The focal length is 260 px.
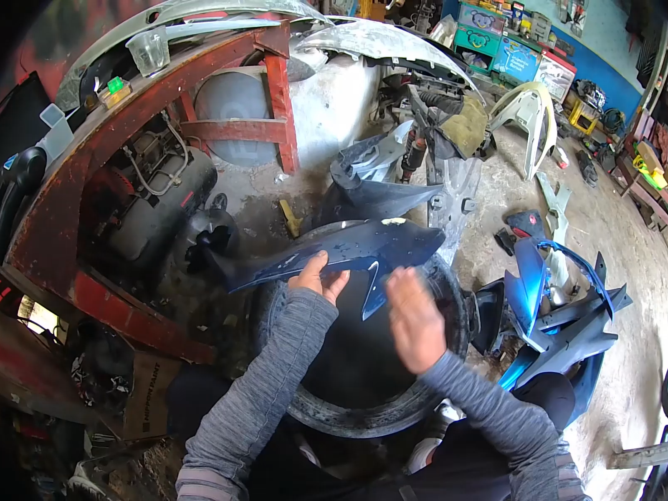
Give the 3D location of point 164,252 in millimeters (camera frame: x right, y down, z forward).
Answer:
(-593, 3, 758)

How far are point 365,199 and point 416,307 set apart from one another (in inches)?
17.47

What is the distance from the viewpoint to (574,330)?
1.795 feet

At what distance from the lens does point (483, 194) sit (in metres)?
1.010

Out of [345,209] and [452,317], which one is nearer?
[452,317]

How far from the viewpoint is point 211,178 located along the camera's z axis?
33.52 inches

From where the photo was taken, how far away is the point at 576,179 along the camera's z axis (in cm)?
110.5

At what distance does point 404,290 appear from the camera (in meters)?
0.349

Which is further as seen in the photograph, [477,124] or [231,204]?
[231,204]

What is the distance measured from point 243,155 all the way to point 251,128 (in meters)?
0.223

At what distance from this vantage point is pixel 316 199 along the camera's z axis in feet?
3.266

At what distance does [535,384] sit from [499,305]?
0.466m

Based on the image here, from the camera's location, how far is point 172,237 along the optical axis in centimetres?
76.1

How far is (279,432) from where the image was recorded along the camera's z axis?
1.399 ft

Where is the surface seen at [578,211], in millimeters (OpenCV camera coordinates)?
(1421, -249, 977)

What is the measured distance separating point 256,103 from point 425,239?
2.625ft

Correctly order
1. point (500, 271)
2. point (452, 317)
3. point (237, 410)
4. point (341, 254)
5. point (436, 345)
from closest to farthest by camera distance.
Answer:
point (237, 410) < point (436, 345) < point (341, 254) < point (452, 317) < point (500, 271)

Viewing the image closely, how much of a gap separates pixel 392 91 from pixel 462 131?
2.600ft

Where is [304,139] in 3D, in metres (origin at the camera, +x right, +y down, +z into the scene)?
(-0.117, -0.426, 0.922)

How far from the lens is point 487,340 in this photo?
2.260ft

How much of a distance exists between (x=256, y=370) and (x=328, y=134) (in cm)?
81.2

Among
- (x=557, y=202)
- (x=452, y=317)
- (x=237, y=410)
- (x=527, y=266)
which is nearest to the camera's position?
(x=237, y=410)

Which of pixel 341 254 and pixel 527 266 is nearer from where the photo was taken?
pixel 341 254
